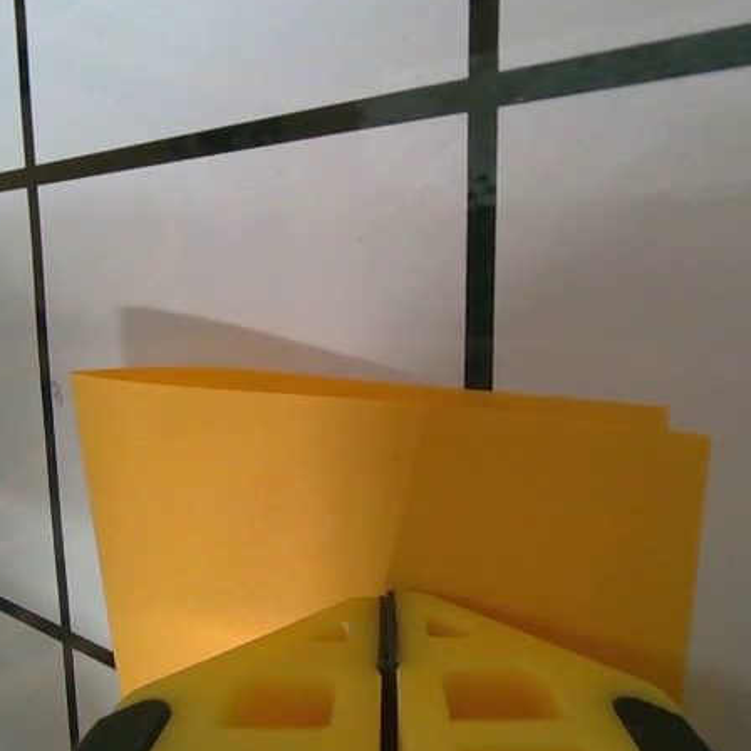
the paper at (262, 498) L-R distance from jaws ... left 2 centimetres
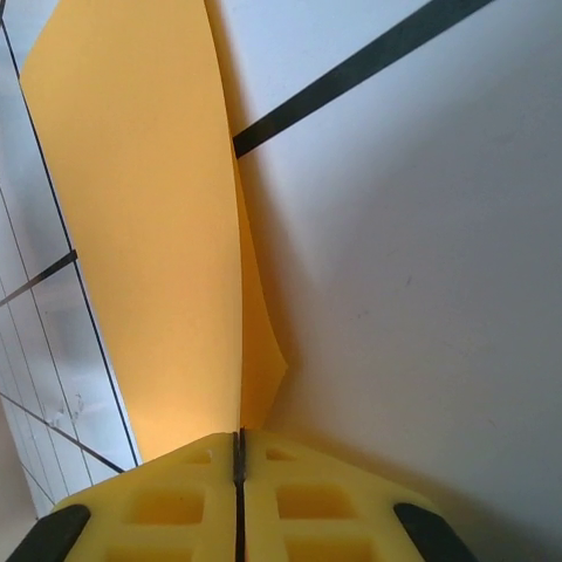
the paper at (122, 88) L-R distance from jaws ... left 3 centimetres
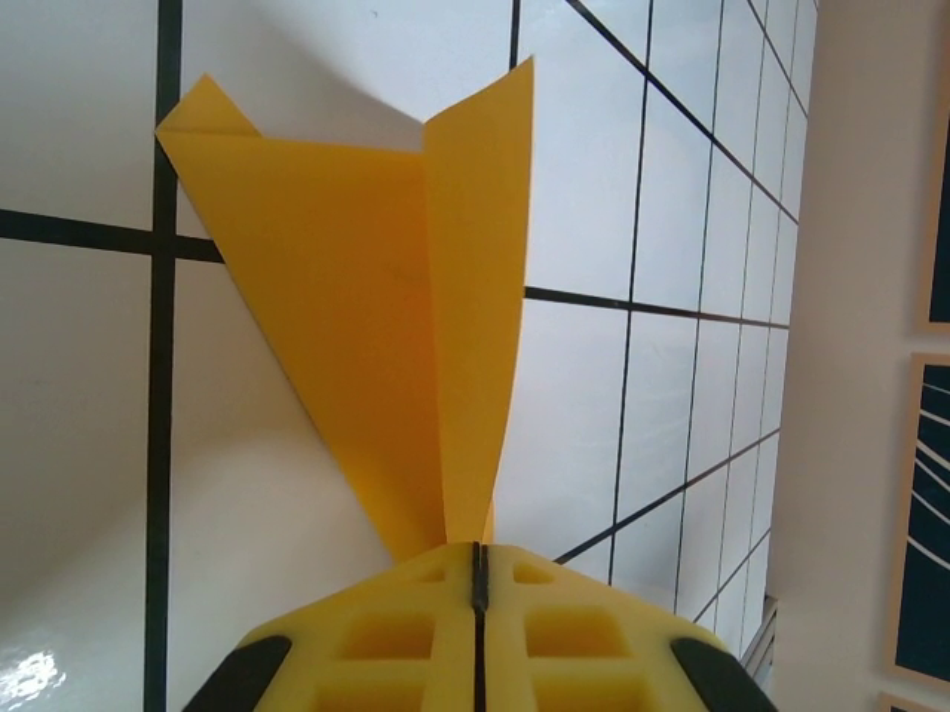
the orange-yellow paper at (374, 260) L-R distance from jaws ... left 2 centimetres
